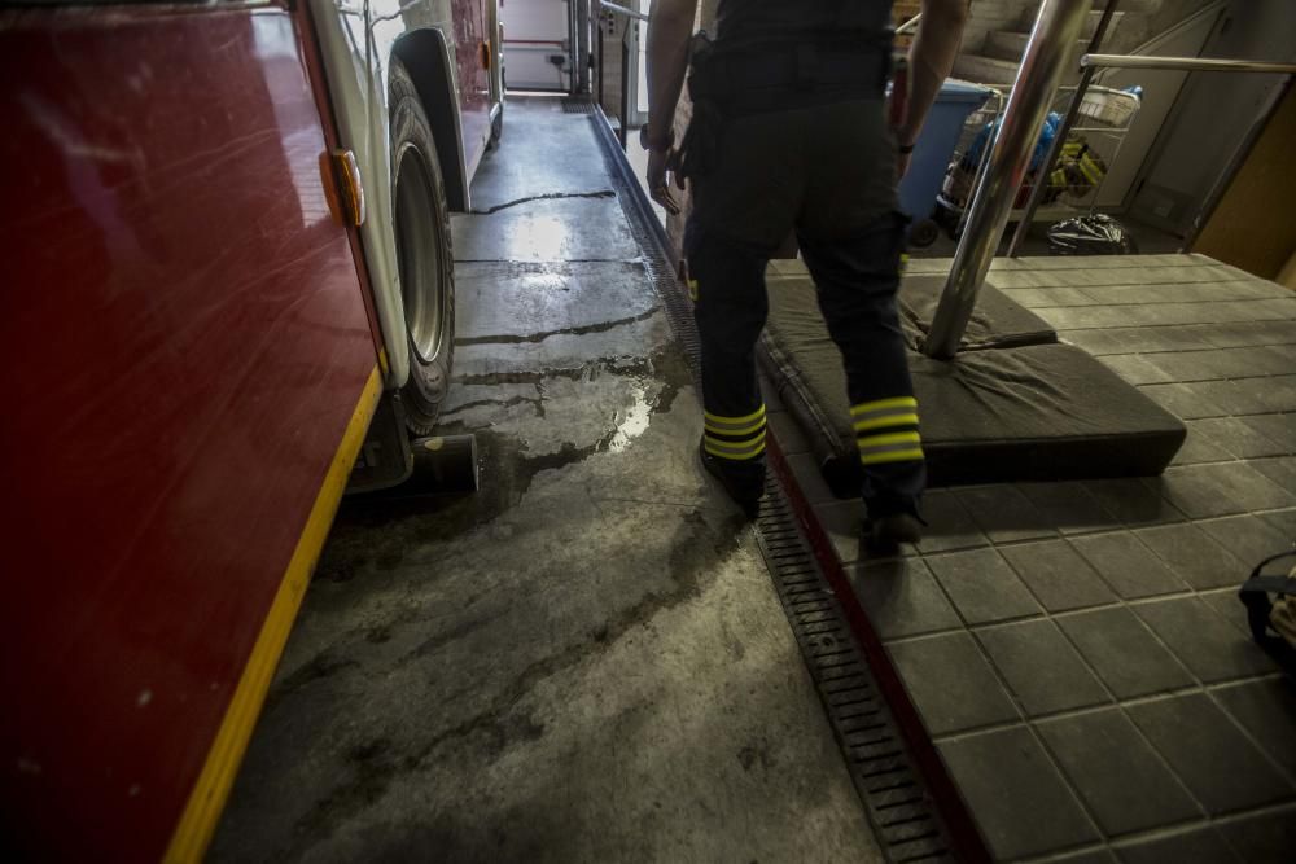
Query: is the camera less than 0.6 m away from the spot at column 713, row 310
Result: no
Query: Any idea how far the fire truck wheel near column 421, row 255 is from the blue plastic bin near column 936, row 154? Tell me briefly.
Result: Straight line: 2.2 m.
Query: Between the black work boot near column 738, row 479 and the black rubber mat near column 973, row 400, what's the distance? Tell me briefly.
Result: Roughly 0.6 m.
